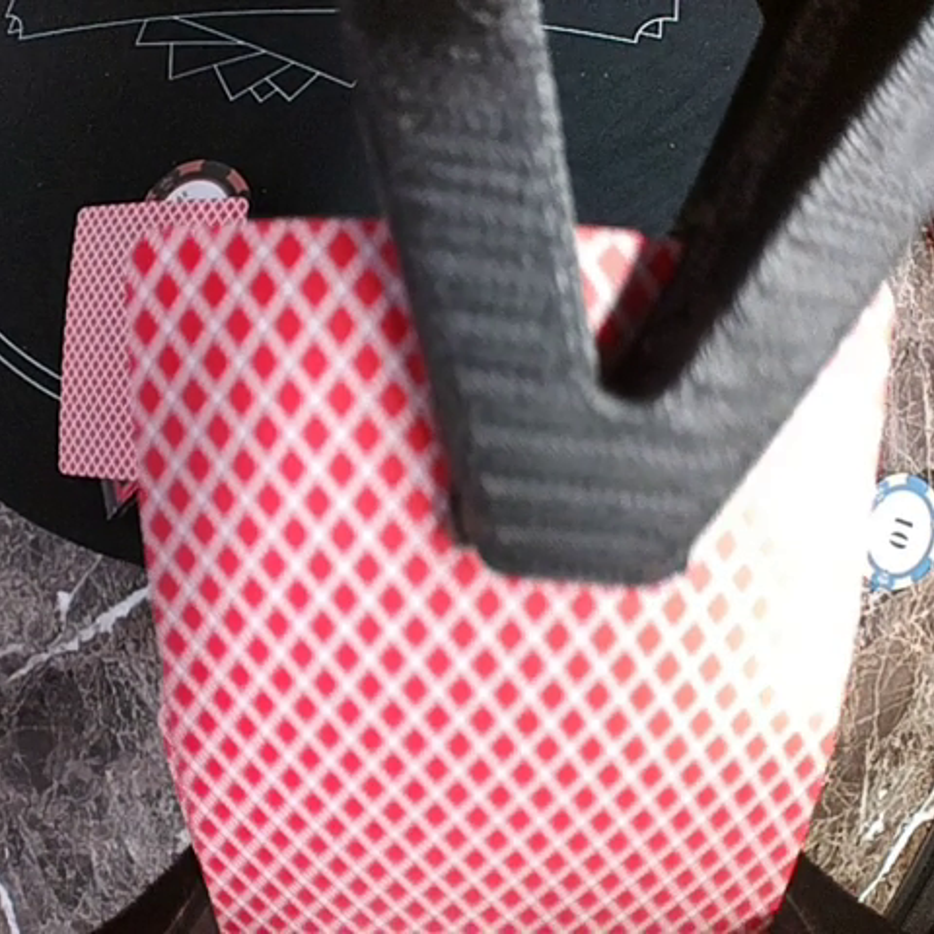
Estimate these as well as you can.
Prompt: If I'm the end effector, what's the offset to the red-backed deck @ 452,779 from my fingertips?
Response: Head 0 cm left, 4 cm up and 2 cm back.

